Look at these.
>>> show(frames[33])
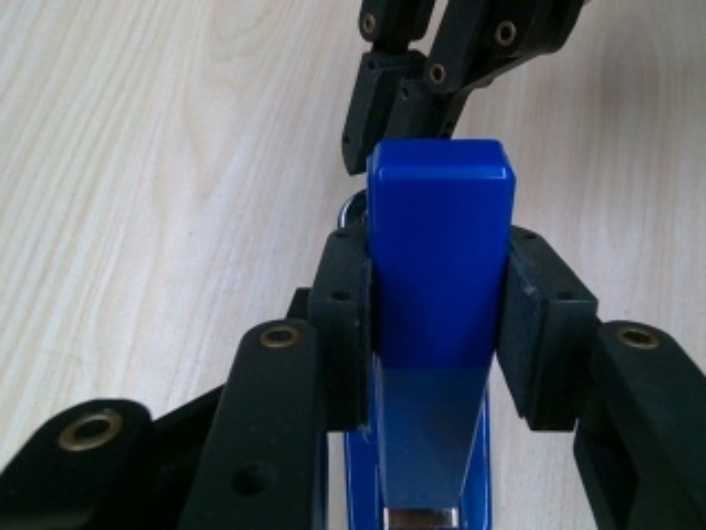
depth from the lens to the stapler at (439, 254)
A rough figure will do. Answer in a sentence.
The range from the camera to the stapler at (439, 254) is 79 millimeters.
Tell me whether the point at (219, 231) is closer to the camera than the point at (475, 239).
No
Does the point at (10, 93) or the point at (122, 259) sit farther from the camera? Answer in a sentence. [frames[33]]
Ranking the point at (10, 93) and the point at (122, 259) by depth, the farther comes out as the point at (10, 93).
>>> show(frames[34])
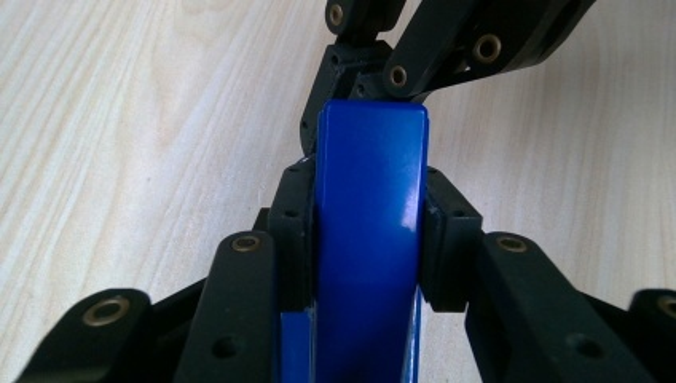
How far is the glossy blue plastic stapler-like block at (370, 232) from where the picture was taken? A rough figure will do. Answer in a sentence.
Relative to the camera, the glossy blue plastic stapler-like block at (370, 232) sits at a depth of 73 millimeters.
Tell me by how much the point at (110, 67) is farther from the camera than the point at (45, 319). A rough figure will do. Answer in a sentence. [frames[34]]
Compared with the point at (45, 319), the point at (110, 67) is farther from the lens by 30 millimeters.
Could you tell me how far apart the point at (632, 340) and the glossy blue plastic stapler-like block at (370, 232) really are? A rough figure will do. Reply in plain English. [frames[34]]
Straight-line distance, the point at (632, 340) to the glossy blue plastic stapler-like block at (370, 232): 50 millimeters.
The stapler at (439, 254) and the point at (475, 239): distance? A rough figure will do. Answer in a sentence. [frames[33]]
The actual distance between the stapler at (439, 254) and the point at (475, 239) is close to 6 millimeters.
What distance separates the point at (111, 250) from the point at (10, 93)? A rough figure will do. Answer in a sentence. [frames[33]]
The point at (111, 250) and the point at (10, 93) are 104 millimeters apart.
